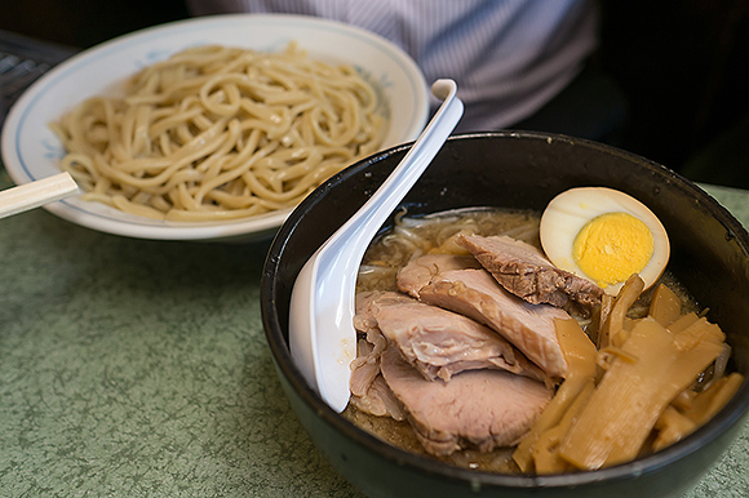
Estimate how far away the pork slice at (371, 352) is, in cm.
26.6
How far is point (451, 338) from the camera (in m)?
0.252
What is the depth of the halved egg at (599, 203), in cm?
30.3
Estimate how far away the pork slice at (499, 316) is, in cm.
25.8
